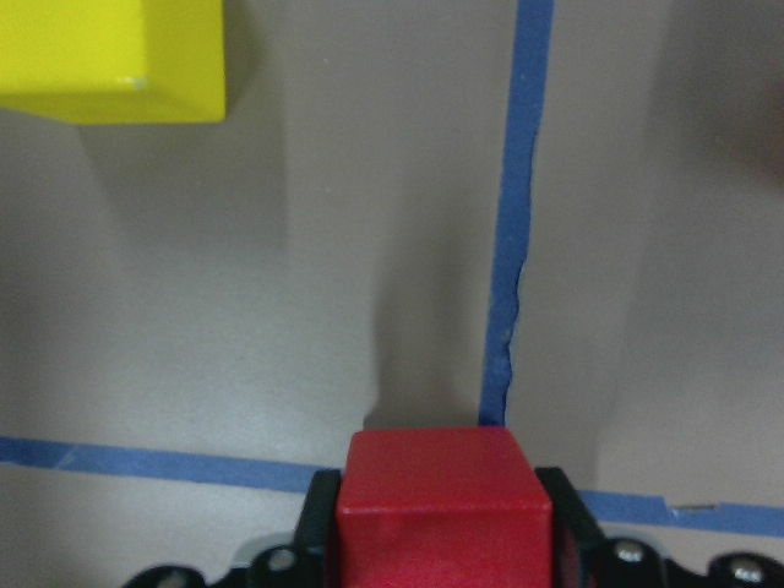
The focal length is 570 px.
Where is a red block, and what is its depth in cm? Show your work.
Location: (445, 507)
Endpoints: (337, 507), (550, 507)
Size in the image = 550 − 337 = 213 px
Physical size ≈ 4.8 cm
Distance from the camera = focal length × physical size ÷ size in the image = 570 × 4.8 ÷ 213 = 12.8 cm
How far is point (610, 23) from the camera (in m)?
0.156
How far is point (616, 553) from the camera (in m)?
0.109
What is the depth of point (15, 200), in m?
0.178
